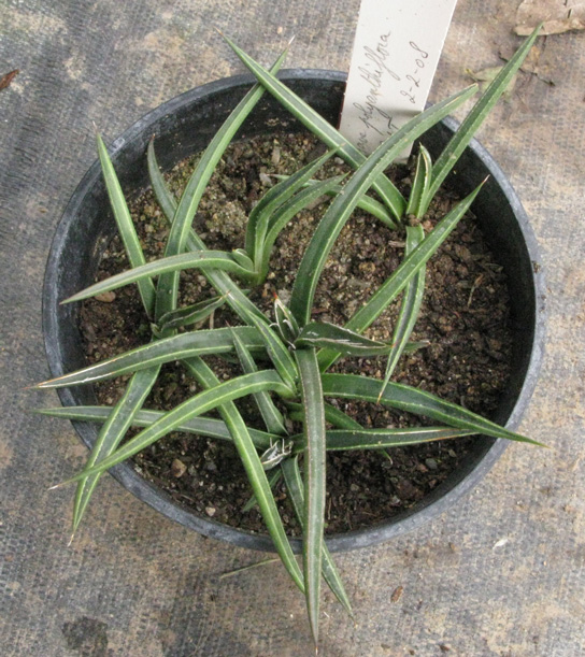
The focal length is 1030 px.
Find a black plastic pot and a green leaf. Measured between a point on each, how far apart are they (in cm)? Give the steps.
Black plastic pot: at (189, 139), depth ≈ 35.9 cm
Green leaf: at (312, 480), depth ≈ 27.4 cm
Gap in the image plane ≈ 11.4 cm
Depth gap = 35.9 - 27.4 = 8.5 cm
Total distance = √(gap in the image plane² + depth gap²) = √(11.4² + 8.5²) = 14.2 cm
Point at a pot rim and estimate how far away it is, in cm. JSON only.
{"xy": [224, 529], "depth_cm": 32.2}
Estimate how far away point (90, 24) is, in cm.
42.7
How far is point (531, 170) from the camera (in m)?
0.420
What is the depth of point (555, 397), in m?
0.404
